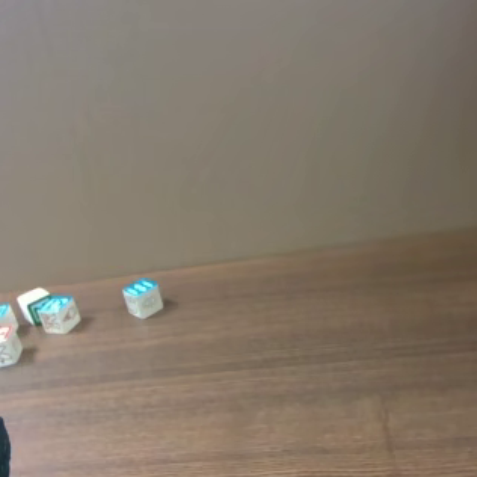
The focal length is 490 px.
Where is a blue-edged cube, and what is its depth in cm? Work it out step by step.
Location: (58, 310)
Edges: (51, 296), (66, 332)
Span in pixels = √((66 − 51)² + (332 − 296)²) = 39 px
Real span ≈ 4.5 cm
Distance = focal length × real span / span in pixels = 490 × 4.5 / 39 = 56.5 cm
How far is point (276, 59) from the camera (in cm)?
52.9
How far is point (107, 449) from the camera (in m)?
0.365
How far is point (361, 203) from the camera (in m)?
0.600
